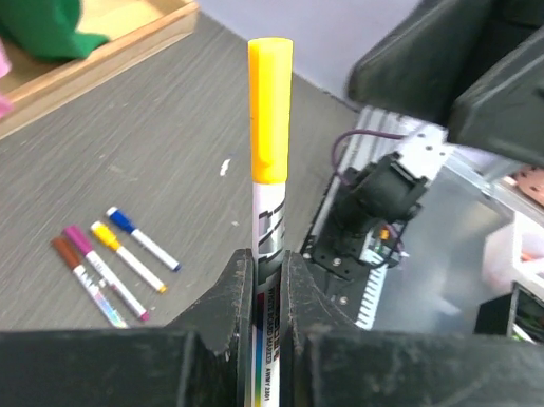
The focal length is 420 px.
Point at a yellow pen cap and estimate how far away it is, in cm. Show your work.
Location: (270, 55)
Opposite edges: (270, 38), (270, 183)
Apparent size = 183 - 38 = 145 px
Physical size: about 4.0 cm
Distance = focal length * physical size / apparent size = 420 * 4.0 / 145 = 11.6 cm
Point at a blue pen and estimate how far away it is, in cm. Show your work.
Location: (115, 215)
Opposite edges: (109, 209), (177, 270)
Apparent size = sqrt((177 - 109)^2 + (270 - 209)^2) = 91 px
Physical size: about 11.0 cm
Distance = focal length * physical size / apparent size = 420 * 11.0 / 91 = 50.8 cm
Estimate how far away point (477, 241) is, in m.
0.743
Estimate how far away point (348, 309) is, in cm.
56.6
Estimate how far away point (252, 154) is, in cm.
12.2
